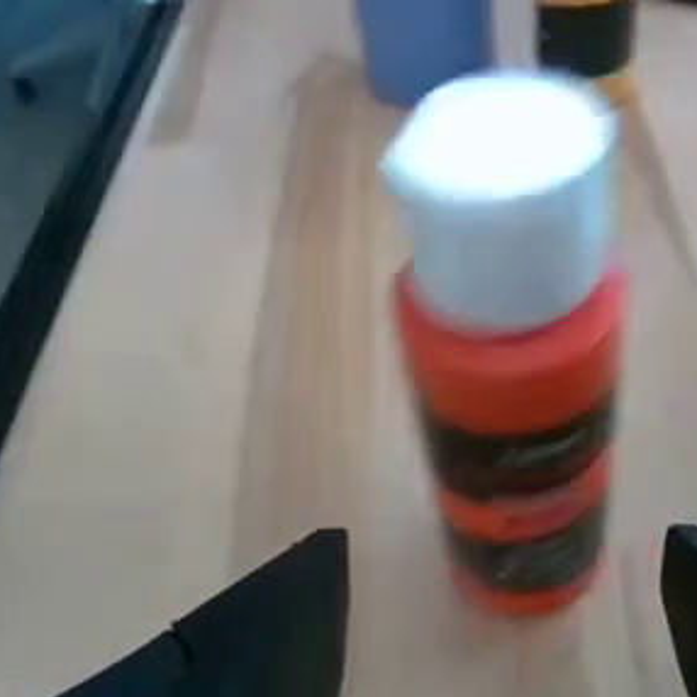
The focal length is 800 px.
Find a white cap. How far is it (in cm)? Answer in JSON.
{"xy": [498, 174], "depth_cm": 8.9}
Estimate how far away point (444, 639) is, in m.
0.160
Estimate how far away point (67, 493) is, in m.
0.194
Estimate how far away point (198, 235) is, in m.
0.254
